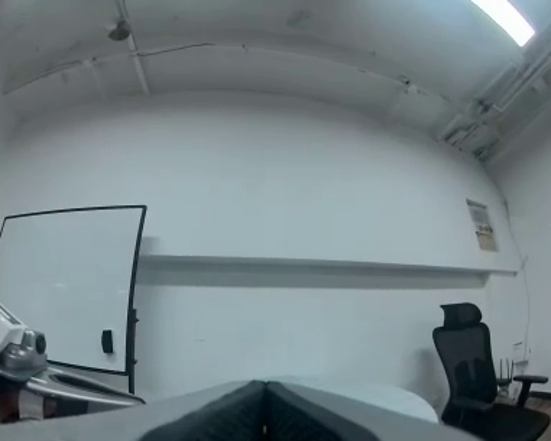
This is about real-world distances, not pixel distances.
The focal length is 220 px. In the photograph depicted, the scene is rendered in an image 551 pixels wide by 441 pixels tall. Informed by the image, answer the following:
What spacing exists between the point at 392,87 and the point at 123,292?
110.17 inches

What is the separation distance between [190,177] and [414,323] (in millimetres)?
2028

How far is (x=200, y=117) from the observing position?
179.0cm

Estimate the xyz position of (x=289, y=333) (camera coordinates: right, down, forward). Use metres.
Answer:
(0.099, 0.715, 1.268)

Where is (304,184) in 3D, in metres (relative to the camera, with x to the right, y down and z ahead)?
(0.210, -0.267, 1.626)

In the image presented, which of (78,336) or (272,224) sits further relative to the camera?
(272,224)

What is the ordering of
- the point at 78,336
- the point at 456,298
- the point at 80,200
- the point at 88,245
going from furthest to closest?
the point at 456,298
the point at 80,200
the point at 88,245
the point at 78,336

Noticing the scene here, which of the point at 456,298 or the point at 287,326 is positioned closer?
the point at 287,326

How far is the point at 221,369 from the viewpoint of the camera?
3.578 ft

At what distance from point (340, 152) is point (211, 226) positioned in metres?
1.248

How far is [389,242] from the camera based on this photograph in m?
1.545

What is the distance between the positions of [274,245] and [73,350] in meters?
1.290

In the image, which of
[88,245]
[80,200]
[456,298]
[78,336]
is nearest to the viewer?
[78,336]

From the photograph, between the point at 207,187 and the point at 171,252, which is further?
the point at 207,187

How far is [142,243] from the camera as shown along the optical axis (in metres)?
1.211

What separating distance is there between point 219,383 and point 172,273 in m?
0.766

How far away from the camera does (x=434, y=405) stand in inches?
45.53

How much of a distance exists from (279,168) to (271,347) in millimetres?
1259

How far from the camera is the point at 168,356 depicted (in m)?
1.066

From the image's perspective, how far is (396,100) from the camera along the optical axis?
203.5 centimetres

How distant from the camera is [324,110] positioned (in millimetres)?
2121

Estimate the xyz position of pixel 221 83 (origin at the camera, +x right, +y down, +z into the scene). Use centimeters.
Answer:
(-48.1, -131.6, 196.1)

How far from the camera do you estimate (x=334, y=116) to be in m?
2.109
